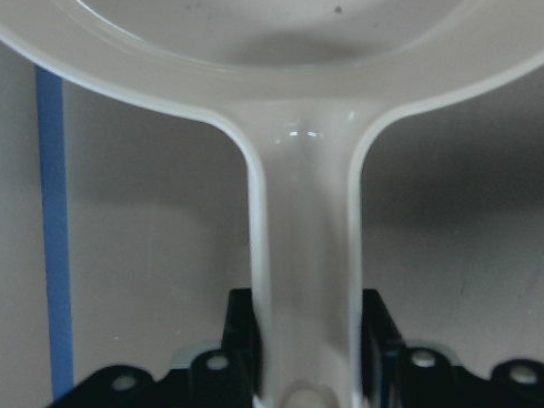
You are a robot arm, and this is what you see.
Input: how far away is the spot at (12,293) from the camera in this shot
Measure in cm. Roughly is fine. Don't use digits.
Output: twenty-two centimetres
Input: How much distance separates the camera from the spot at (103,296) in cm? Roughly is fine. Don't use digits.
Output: twenty-three centimetres
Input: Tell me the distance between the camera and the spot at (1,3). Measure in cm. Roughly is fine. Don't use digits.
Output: fifteen centimetres
